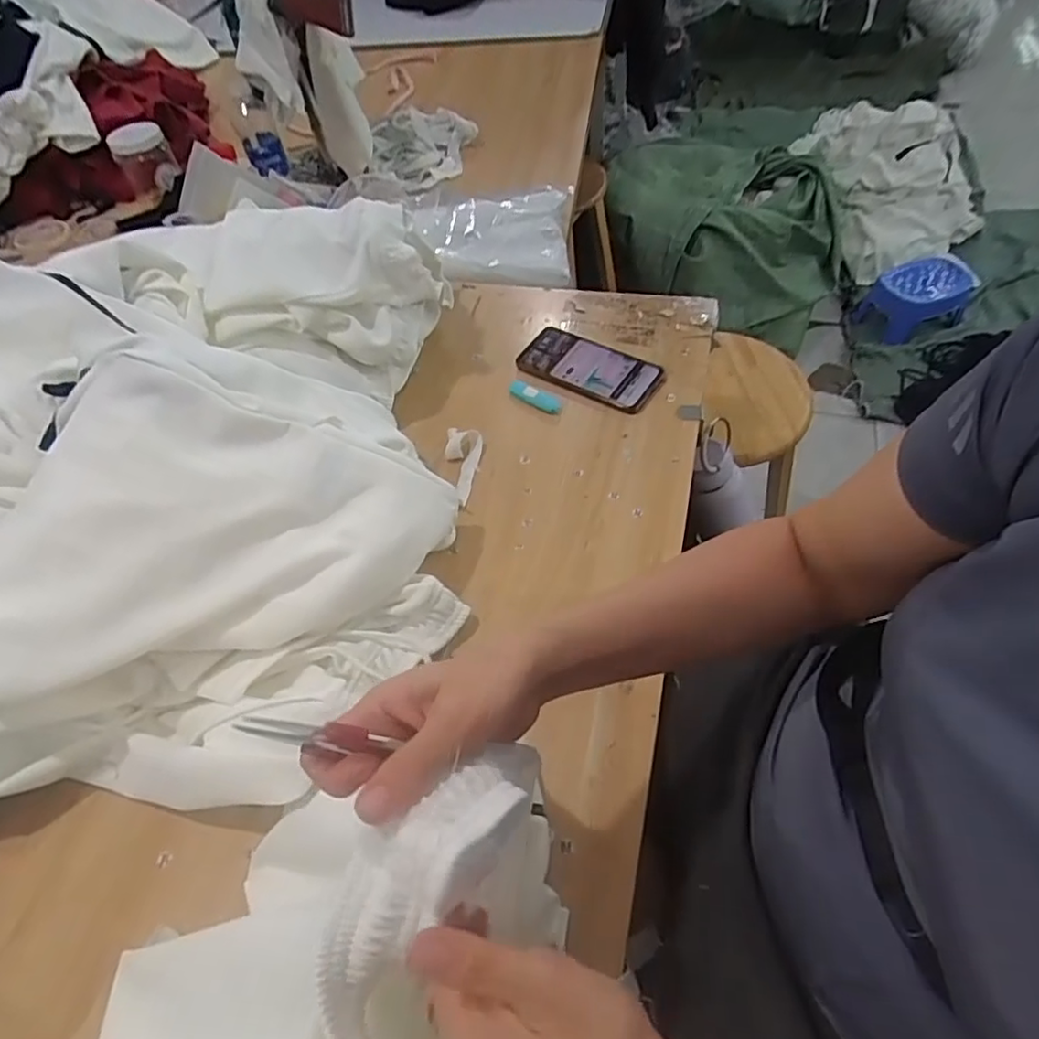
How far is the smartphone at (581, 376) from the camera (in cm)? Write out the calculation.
Edge pixels: (525, 347), (652, 395)
Actual size across the line of sight ~ 16.1 cm
Size in the image = sqrt((652 - 525)**2 + (395 - 347)**2) = 136 px
Focal length ~ 640 px
Depth = focal length * actual size / size in the image = 640 * 16.1 / 136 = 75.8 cm
